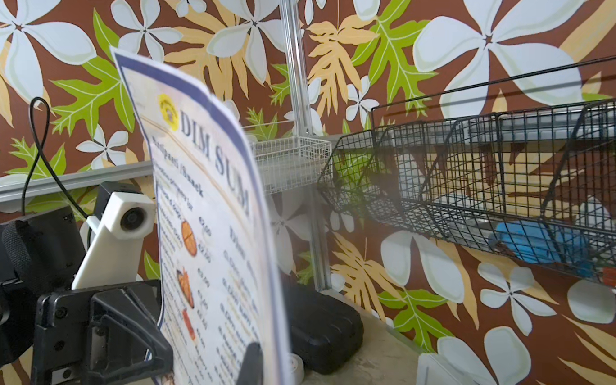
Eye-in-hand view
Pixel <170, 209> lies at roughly 5 in from the camera.
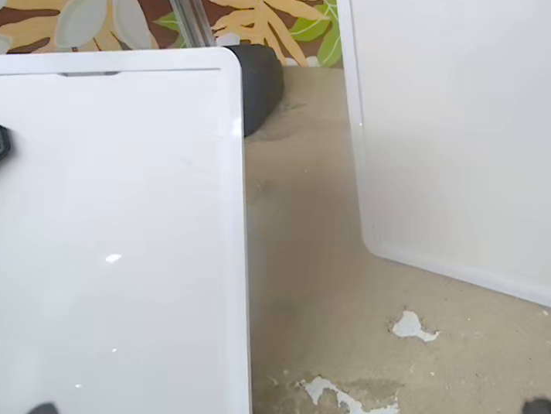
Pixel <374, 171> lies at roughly 15 in from the camera.
